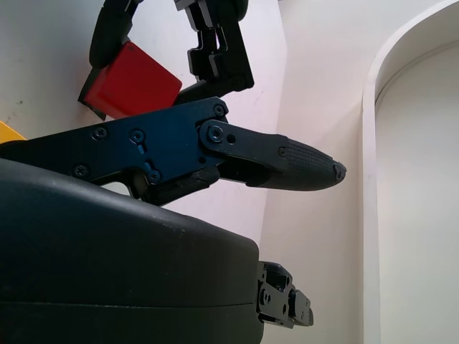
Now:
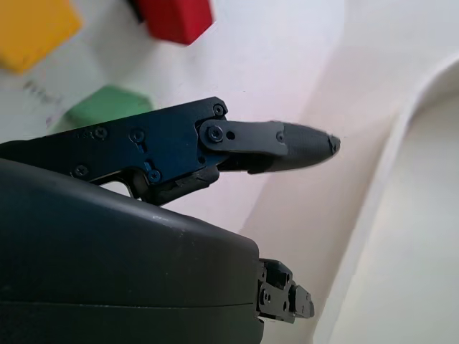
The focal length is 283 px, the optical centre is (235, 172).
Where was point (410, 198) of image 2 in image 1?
[404, 190]
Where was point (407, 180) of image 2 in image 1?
[395, 174]
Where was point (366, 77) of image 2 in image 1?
[321, 88]
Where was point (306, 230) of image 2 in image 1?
[318, 253]
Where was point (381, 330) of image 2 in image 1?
[428, 333]
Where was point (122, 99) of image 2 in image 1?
hidden
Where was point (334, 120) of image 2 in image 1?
[306, 136]
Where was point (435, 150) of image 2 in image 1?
[409, 137]
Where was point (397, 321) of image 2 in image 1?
[440, 317]
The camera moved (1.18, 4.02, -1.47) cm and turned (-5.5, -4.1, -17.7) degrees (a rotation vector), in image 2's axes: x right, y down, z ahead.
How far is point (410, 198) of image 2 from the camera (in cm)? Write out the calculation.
In image 1: (404, 190)
Lens distortion: small
Without the rotation = (404, 190) rotated by (5.5, 4.1, 17.7) degrees = (420, 219)
Disparity in y = 219 − 198 = 21 px
Pixels from centre = 219 − 172 = 47 px
Depth = (focal length × move down − pixels from centre × move ahead) ÷ disparity = (283 × 4.02 − 47 × (-1.47)) ÷ 21 = (1137.66 − (-69.09)) ÷ 21 = 1206.75 ÷ 21 = 57.5 cm
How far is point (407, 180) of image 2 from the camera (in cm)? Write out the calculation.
In image 1: (395, 174)
Lens distortion: small
Without the rotation = (395, 174) rotated by (5.5, 4.1, 17.7) degrees = (417, 200)
Disparity in y = 200 − 180 = 20 px
Pixels from centre = 200 − 172 = 28 px
Depth = (focal length × move down − pixels from centre × move ahead) ÷ disparity = (283 × 4.02 − 28 × (-1.47)) ÷ 20 = (1137.66 − (-41.16)) ÷ 20 = 1178.82 ÷ 20 = 58.9 cm
